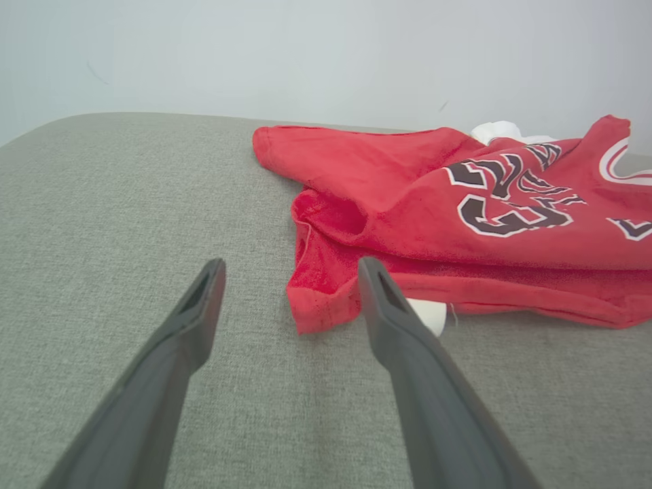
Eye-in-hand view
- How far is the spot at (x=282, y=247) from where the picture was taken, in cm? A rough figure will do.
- The depth is 22 centimeters.
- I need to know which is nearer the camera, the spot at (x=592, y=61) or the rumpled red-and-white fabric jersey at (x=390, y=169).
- The rumpled red-and-white fabric jersey at (x=390, y=169) is closer to the camera.
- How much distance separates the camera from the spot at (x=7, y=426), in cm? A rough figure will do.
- Around 13 centimeters.
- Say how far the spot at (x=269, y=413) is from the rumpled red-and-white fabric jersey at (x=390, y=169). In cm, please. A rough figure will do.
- Approximately 20 centimeters.
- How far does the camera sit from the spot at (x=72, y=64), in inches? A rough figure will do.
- Roughly 20 inches.
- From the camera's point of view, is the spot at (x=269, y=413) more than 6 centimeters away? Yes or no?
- Yes.
